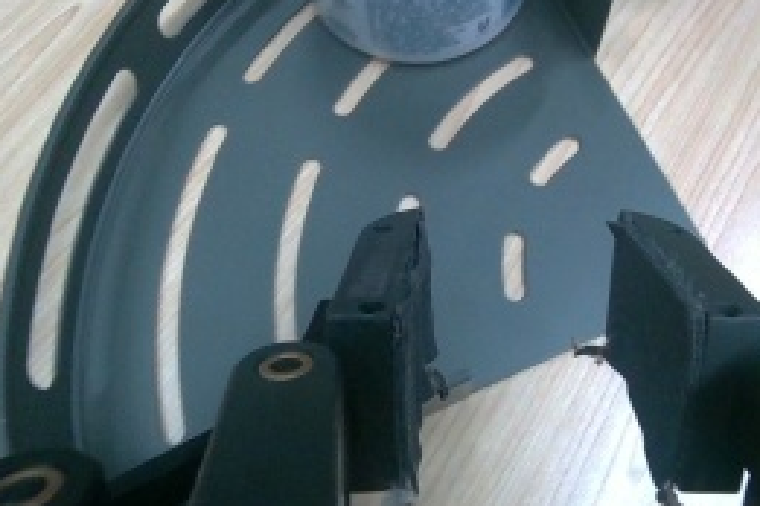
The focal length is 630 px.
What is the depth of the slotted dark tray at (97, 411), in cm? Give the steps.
Physical span ≈ 20.6 cm
Edges: (22, 220), (606, 84)
Span in pixels = √((606 - 22)² + (220 - 84)²) = 600 px
Distance = focal length × physical span / span in pixels = 630 × 20.6 / 600 = 21.6 cm
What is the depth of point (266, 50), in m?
0.252
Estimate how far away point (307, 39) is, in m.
0.254
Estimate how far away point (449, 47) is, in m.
0.242
